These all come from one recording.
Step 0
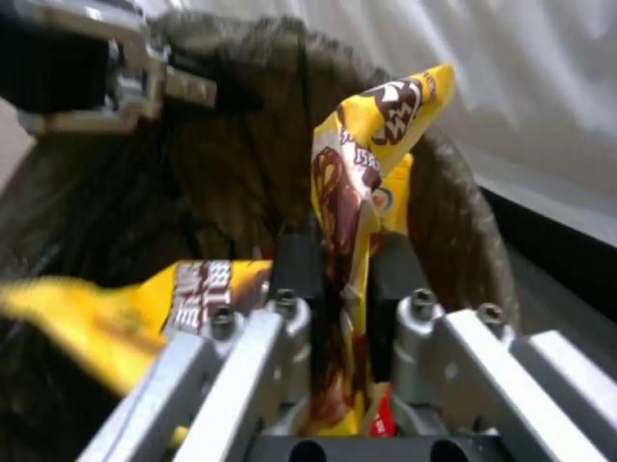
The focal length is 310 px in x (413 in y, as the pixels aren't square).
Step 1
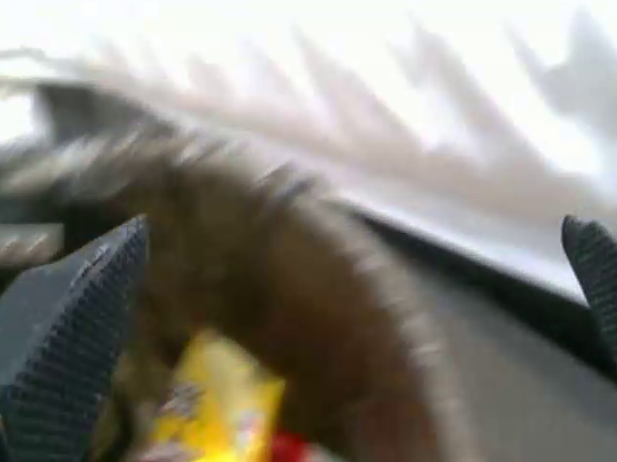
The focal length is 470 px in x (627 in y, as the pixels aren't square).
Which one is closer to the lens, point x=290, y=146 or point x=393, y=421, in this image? point x=393, y=421
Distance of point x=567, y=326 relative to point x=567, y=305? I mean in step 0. 19 millimeters
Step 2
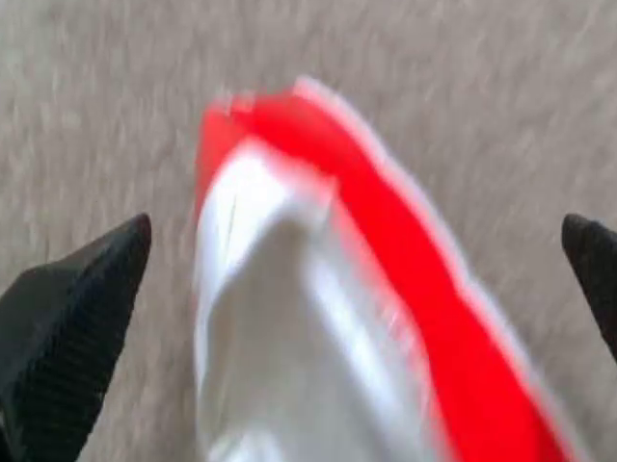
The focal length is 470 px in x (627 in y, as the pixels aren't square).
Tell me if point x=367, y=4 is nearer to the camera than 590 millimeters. yes
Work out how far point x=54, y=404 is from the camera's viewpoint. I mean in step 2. 81 millimeters
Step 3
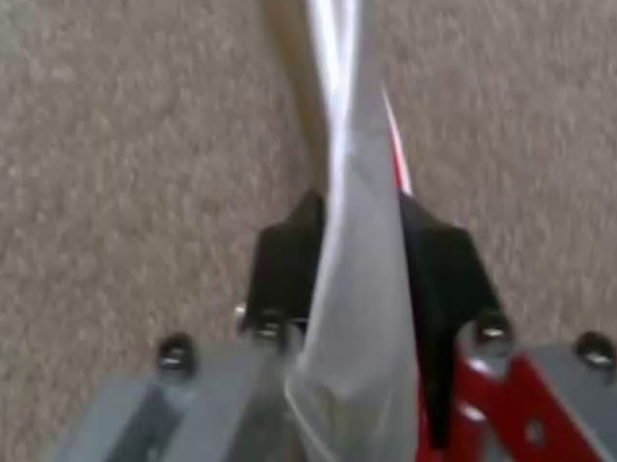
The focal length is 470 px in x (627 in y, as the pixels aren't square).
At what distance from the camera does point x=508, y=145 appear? 201 millimeters
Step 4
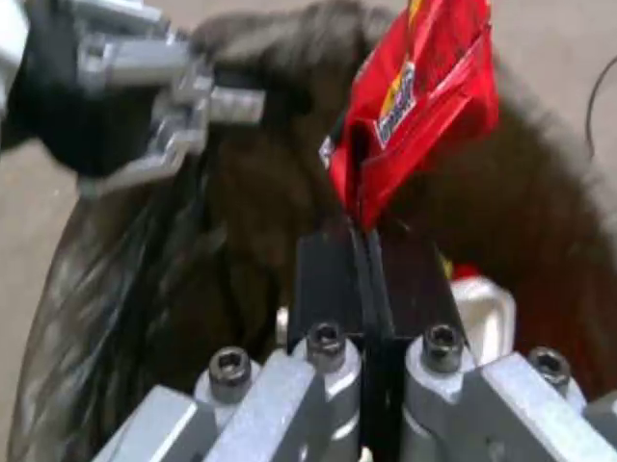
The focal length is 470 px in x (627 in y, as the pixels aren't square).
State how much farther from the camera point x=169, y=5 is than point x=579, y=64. 396 millimeters
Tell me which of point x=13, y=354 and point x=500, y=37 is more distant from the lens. point x=500, y=37
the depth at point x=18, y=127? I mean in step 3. 202 millimeters
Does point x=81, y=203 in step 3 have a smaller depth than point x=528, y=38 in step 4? yes
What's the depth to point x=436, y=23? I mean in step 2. 242 millimeters
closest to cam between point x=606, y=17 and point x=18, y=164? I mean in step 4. point x=18, y=164
